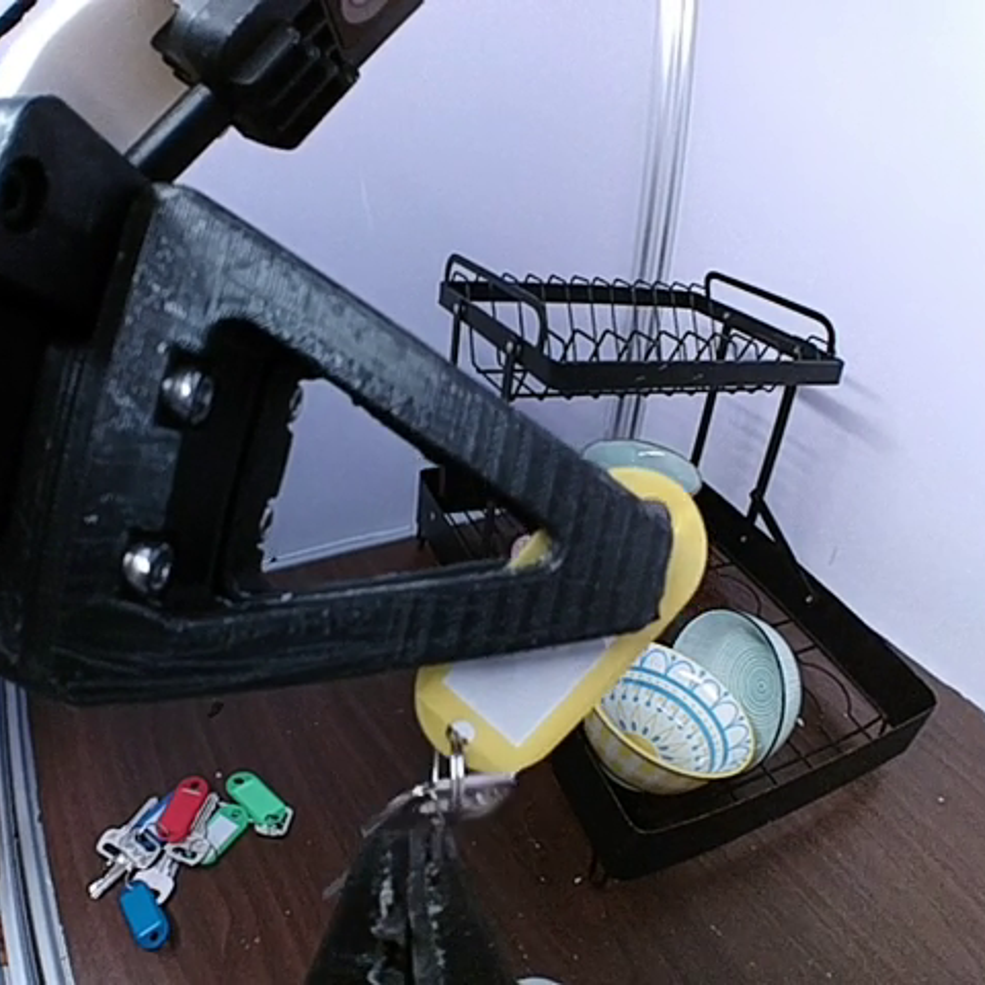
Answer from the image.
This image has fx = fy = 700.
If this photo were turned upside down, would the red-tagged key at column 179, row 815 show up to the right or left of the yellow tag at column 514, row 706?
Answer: right
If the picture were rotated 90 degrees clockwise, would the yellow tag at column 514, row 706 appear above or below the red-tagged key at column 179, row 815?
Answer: below
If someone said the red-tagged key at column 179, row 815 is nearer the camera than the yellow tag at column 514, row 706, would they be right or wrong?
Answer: wrong
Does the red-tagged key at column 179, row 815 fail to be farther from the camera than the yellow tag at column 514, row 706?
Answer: no
